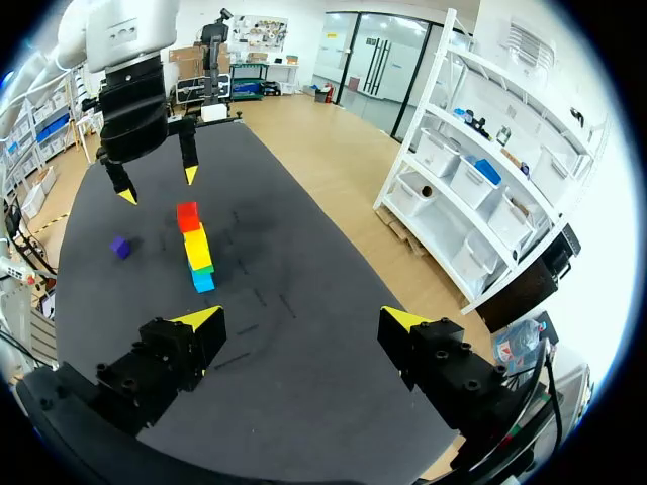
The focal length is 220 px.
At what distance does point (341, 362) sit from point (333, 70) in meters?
4.127

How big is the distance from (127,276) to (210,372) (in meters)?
0.235

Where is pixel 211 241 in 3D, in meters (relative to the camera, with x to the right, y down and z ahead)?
(-0.186, 0.013, 0.377)

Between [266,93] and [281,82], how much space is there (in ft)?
1.148

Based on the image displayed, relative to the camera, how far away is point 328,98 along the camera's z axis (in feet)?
10.765

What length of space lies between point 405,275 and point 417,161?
0.767 meters

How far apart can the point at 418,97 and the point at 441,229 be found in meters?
2.115

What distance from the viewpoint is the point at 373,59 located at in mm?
2357

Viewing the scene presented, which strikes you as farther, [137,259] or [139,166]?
[139,166]

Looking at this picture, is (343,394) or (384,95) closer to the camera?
(343,394)

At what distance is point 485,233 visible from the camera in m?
0.937

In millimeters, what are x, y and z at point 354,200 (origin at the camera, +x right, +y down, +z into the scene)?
(363, -284, 1709)

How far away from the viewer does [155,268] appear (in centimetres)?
31.2

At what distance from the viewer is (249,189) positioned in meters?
0.492

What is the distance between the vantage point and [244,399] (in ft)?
0.715

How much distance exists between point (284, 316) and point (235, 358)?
0.335ft

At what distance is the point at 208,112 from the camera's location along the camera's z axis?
5.811ft

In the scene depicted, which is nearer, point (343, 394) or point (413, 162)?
point (343, 394)

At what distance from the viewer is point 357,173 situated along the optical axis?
78.21 inches

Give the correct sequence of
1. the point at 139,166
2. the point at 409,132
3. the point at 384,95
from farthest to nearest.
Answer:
the point at 384,95 → the point at 409,132 → the point at 139,166

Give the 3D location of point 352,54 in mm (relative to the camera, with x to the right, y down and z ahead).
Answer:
(701, -3001, 2531)

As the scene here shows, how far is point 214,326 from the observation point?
0.293ft

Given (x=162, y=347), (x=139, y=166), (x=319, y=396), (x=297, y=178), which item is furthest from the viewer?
(x=297, y=178)
